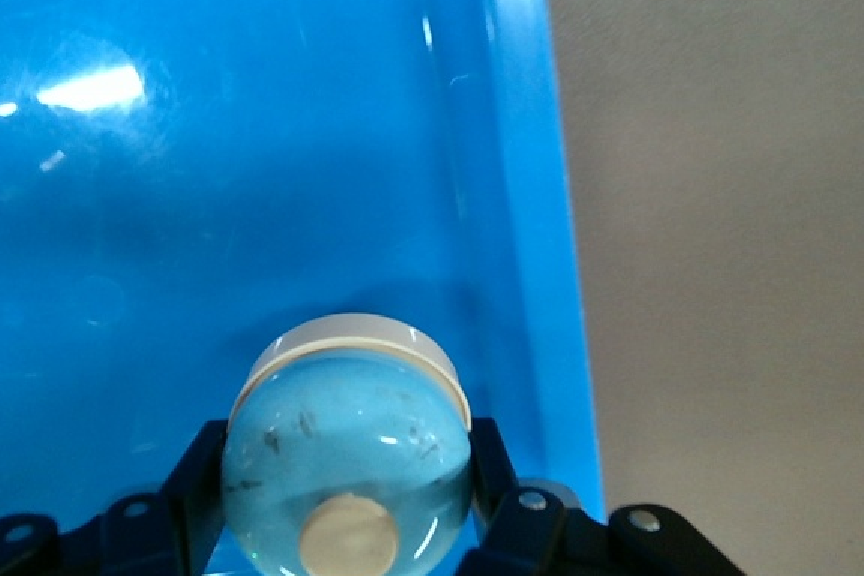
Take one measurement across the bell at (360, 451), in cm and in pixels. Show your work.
Real span ≈ 5.4 cm
Edge pixels: (224, 451), (470, 451)
Span in pixels = 470 - 224 = 246 px
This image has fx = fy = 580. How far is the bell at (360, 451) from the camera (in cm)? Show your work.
Depth = focal length × real span / span in pixels = 580 × 5.4 / 246 = 12.7 cm
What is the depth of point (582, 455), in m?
0.16
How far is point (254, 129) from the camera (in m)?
0.17
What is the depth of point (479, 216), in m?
0.16
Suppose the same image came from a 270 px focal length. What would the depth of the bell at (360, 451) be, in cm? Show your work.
Depth = focal length × real span / span in pixels = 270 × 5.4 / 246 = 5.9 cm
